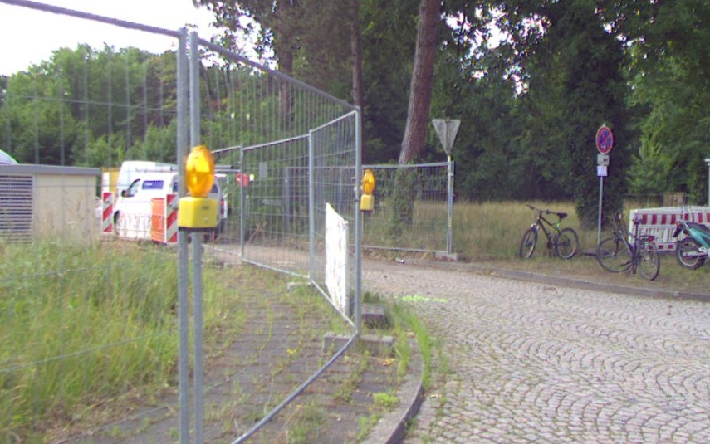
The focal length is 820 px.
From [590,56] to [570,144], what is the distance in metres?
3.09

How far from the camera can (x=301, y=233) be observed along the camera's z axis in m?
22.1

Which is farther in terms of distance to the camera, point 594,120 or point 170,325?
point 594,120

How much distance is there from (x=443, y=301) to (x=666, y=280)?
544cm

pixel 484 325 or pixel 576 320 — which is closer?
pixel 484 325

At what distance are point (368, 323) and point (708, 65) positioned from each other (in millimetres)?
17049

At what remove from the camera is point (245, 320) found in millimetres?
8004

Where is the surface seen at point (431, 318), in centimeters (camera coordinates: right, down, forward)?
(81, 98, 880)

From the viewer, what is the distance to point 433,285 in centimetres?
1225

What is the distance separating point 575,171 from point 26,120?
63266mm

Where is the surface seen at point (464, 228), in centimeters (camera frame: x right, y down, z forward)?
(253, 15, 1905)

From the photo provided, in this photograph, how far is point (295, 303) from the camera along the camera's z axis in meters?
8.89

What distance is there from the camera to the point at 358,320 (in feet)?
26.0

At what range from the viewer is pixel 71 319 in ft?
18.3

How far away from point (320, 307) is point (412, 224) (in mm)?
12091

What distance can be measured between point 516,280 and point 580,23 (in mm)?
10295

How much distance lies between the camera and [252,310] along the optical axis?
28.4 ft

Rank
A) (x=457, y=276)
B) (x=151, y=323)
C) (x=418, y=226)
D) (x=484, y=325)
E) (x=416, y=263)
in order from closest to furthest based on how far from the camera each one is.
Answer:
(x=151, y=323), (x=484, y=325), (x=457, y=276), (x=416, y=263), (x=418, y=226)

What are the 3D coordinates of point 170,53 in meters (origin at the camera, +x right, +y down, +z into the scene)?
(-11.54, -10.20, 51.45)

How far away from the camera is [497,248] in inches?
694

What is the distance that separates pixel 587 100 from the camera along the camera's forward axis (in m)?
23.1

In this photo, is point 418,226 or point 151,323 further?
point 418,226

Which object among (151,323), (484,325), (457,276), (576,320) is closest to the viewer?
(151,323)
